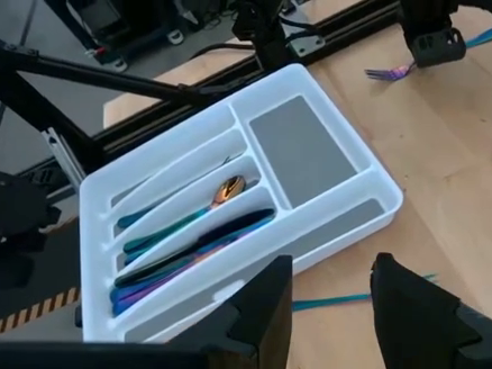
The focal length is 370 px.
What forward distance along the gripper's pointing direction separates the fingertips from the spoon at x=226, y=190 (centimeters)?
Around 35.9 cm to go.
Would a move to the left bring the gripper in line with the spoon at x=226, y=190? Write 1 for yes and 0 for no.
1
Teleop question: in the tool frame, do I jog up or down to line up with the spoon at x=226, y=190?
Move down.
